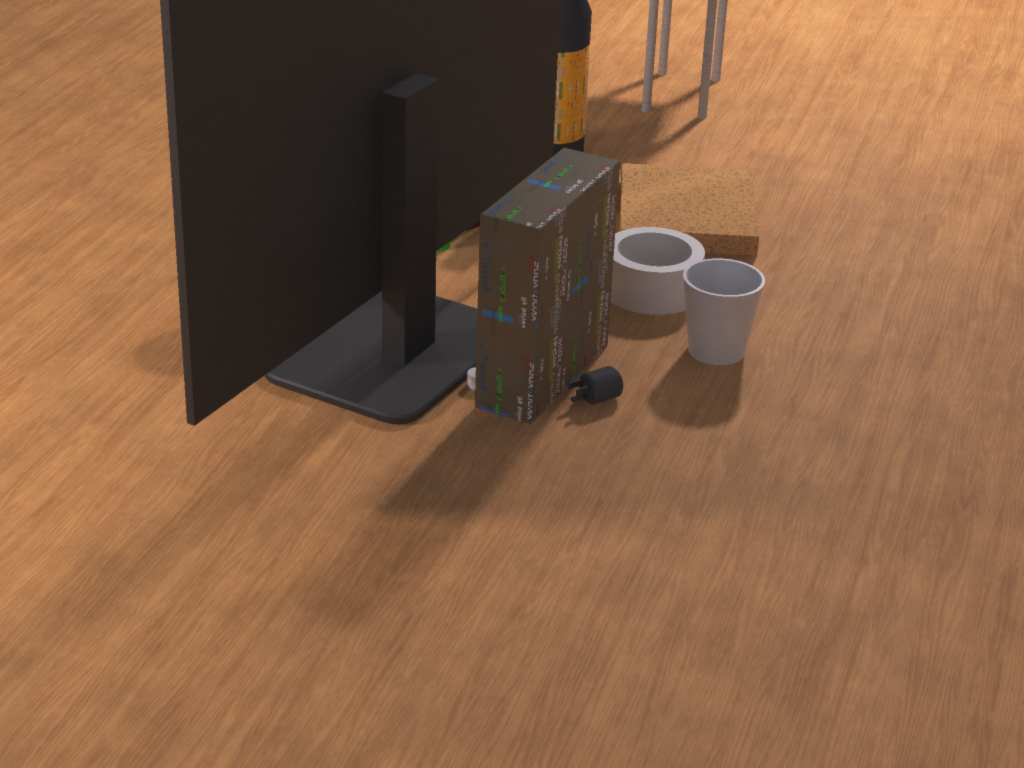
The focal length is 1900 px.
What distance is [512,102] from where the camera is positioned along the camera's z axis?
6.212 feet

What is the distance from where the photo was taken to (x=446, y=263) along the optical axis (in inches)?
78.66

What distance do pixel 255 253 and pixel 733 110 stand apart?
98.1 cm

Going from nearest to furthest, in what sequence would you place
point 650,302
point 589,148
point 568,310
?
1. point 568,310
2. point 650,302
3. point 589,148

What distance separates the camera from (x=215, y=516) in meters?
1.589

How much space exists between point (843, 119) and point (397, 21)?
877 mm

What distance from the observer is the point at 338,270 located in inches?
66.48

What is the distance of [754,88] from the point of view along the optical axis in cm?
244.7

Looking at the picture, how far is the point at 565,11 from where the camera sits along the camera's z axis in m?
2.099

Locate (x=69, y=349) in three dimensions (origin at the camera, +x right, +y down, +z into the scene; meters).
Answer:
(-0.423, -0.033, 1.818)

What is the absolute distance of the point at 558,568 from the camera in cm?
154.3

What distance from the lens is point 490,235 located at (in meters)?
1.656

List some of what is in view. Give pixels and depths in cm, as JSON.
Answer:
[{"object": "monitor", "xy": [342, 185], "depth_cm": 165.4}]

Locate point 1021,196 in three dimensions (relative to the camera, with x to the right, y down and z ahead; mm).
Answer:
(587, -216, 2190)

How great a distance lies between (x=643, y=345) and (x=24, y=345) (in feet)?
1.960

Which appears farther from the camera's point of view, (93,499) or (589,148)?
(589,148)

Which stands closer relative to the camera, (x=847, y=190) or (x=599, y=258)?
(x=599, y=258)

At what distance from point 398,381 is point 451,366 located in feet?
0.188
